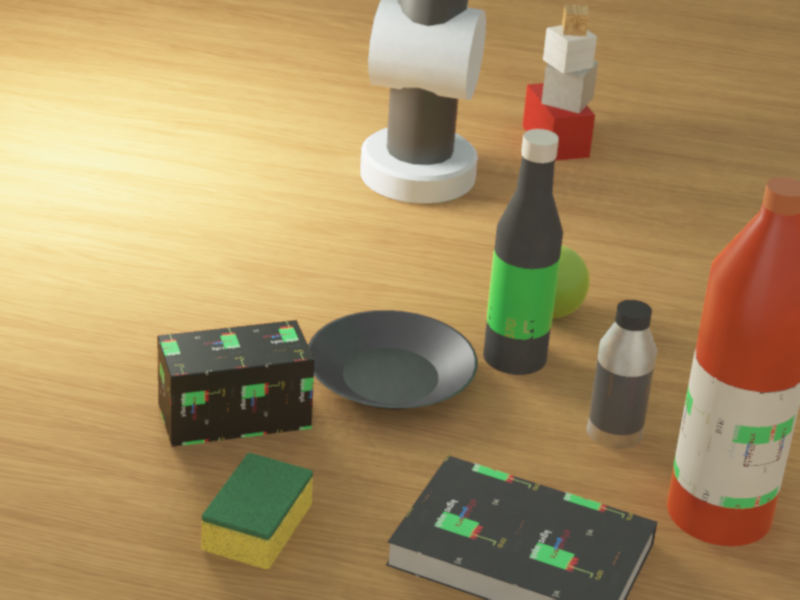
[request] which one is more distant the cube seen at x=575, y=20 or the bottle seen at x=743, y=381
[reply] the cube
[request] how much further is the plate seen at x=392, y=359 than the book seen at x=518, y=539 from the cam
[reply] roughly 0.24 metres
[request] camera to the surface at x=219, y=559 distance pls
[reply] roughly 1.37 metres
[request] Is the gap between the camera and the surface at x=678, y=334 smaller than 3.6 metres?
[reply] yes
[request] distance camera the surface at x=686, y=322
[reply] roughly 1.71 metres
